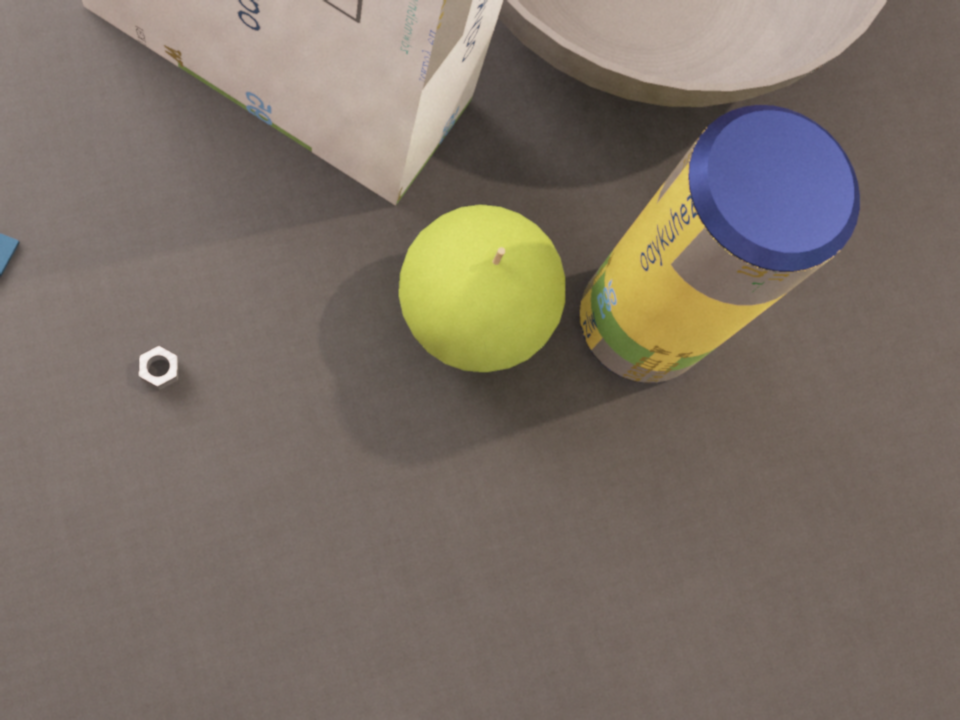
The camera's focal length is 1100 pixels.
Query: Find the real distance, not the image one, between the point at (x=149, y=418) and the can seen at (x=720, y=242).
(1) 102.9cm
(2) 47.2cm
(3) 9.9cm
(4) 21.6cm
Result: 4
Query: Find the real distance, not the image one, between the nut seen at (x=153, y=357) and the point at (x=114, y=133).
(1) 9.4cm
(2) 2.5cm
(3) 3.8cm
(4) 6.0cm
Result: 1
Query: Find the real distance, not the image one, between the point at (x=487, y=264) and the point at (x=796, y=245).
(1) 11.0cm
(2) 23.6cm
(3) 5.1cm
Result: 1
